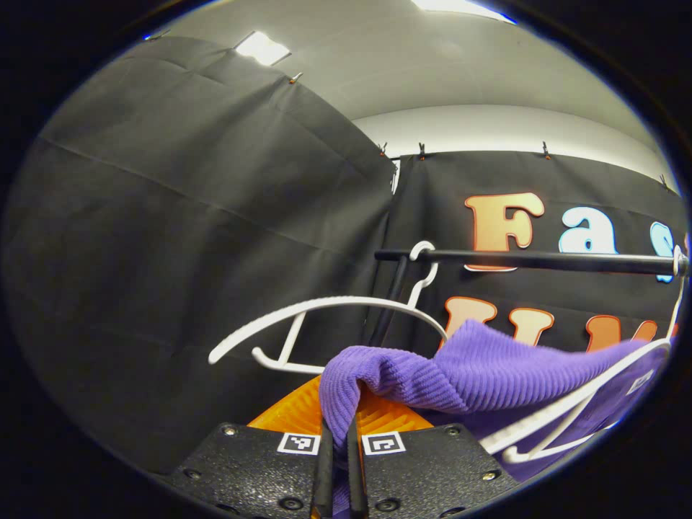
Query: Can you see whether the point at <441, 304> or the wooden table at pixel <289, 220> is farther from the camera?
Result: wooden table not found
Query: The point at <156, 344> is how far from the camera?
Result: 13.2 inches
